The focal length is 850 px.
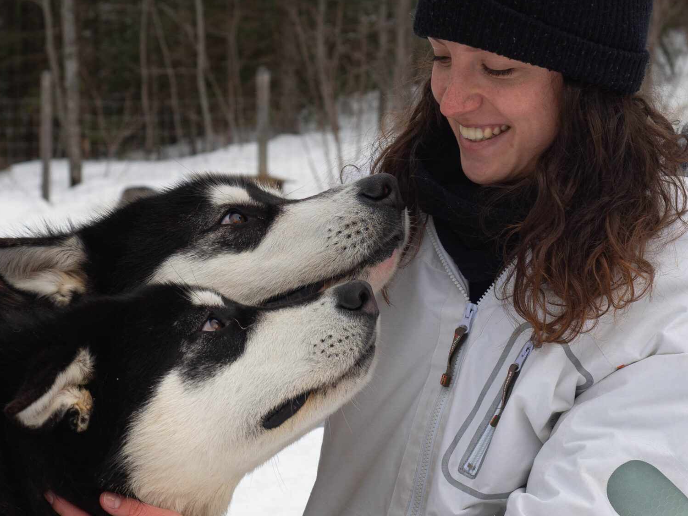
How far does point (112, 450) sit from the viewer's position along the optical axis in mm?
1405

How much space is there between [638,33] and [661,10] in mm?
8740

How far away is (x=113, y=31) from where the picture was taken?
1860 cm

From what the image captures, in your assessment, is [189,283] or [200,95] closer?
[189,283]

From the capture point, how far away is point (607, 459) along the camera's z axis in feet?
4.32

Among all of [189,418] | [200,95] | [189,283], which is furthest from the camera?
[200,95]

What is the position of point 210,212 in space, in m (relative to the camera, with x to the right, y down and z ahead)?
(-0.34, -0.12, 2.15)

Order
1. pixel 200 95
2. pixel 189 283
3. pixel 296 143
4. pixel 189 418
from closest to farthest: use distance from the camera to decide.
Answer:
pixel 189 418
pixel 189 283
pixel 296 143
pixel 200 95

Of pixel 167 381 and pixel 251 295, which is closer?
pixel 167 381

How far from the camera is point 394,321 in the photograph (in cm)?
182

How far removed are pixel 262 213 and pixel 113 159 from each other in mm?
12462

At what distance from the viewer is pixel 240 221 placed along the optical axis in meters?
2.13

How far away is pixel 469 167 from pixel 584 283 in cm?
39

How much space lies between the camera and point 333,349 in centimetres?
149

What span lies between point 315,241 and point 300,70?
15367 mm

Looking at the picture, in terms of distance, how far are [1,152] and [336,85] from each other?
23.7 feet

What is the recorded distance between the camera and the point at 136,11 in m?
17.6

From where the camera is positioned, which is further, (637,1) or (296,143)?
(296,143)

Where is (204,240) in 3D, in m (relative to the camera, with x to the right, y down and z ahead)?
(-0.35, -0.04, 2.09)

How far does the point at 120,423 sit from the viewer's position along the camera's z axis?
1414mm

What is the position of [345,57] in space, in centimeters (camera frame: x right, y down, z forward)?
(1, -339, 1461)

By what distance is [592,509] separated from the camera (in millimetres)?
1281

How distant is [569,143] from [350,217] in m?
0.47
